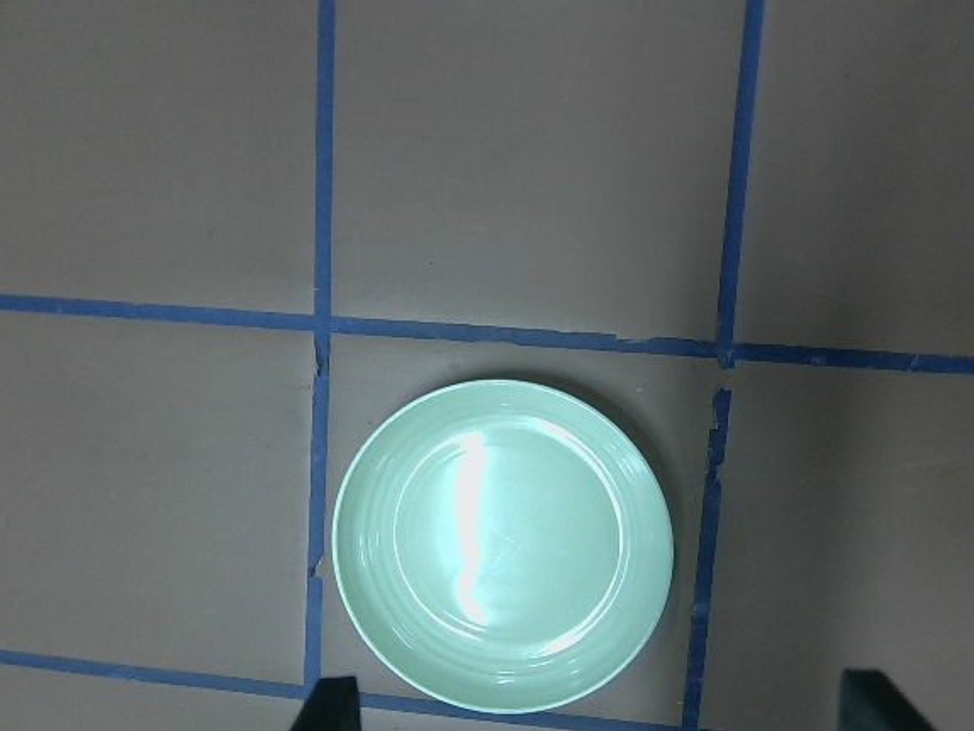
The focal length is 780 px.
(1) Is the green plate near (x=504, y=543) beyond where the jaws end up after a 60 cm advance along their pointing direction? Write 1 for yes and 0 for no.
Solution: 0
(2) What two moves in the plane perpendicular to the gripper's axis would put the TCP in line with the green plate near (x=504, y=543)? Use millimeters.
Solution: left 30 mm and down 59 mm
